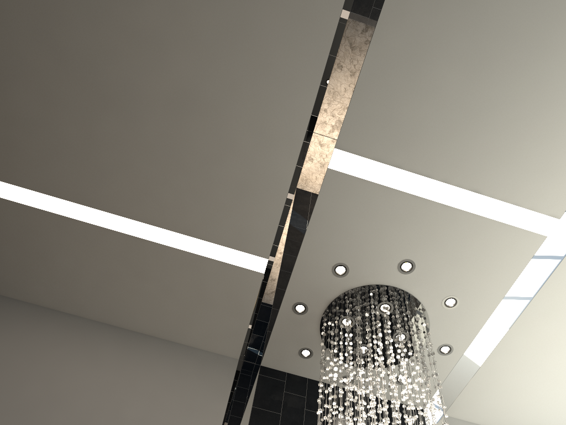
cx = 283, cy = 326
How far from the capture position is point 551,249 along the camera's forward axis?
4.90m

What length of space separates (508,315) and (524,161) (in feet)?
5.88

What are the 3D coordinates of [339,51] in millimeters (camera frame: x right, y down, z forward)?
(474, -2302, 3988)

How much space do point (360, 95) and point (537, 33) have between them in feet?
4.67

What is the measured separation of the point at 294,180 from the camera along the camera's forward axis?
4722 mm

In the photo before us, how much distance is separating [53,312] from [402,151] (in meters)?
4.59

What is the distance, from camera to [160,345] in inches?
242

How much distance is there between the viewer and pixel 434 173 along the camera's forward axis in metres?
4.54

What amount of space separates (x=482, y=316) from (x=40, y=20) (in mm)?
5235

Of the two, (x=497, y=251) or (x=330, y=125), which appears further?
(x=497, y=251)

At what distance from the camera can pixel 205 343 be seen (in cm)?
622

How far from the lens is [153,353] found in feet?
19.7

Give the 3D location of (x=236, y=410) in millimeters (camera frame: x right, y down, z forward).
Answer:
(-557, 997, 5683)

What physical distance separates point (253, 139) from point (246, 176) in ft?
1.21

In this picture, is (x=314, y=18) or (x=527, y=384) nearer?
(x=314, y=18)

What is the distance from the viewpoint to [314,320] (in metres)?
5.79

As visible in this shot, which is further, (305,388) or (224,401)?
(305,388)

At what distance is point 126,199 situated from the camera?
199 inches

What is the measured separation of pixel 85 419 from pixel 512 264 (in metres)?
4.81

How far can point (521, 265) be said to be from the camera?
199 inches

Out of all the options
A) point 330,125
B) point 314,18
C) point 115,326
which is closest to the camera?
point 314,18

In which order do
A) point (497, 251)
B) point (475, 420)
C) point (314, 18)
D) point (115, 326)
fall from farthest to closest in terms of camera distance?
point (475, 420) > point (115, 326) > point (497, 251) > point (314, 18)

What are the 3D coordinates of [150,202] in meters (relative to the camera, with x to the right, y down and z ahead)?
(-1.40, -1.31, 5.04)
